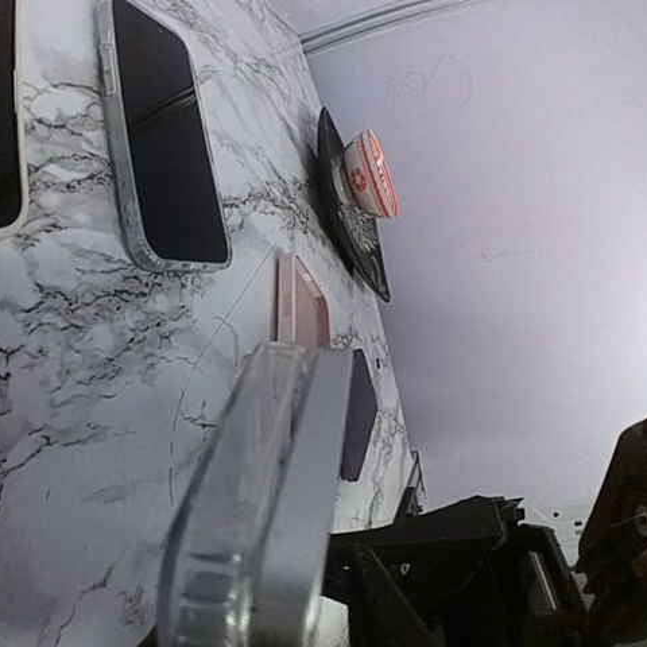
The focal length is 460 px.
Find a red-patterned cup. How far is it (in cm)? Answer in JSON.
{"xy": [371, 181], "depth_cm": 47.9}
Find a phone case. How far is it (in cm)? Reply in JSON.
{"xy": [143, 255], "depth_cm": 17.6}
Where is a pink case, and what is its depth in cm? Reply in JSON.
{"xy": [301, 309], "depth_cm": 33.8}
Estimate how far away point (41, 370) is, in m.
0.126
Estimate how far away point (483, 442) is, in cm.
66.4
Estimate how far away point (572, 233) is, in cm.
59.2
